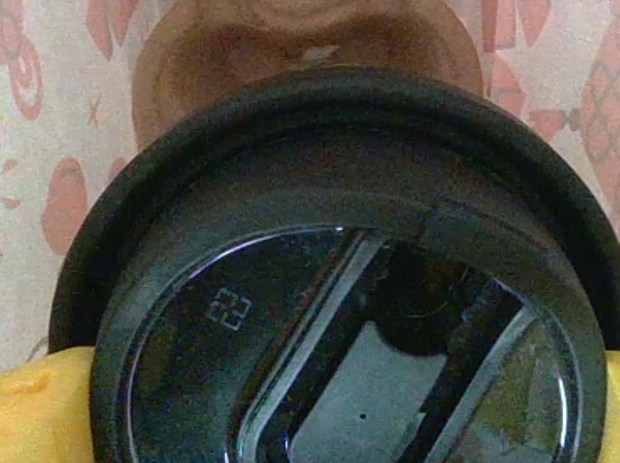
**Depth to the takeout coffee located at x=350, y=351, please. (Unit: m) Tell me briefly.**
Roughly 0.081m from the viewpoint.

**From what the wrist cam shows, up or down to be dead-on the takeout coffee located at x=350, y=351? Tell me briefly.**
Up.

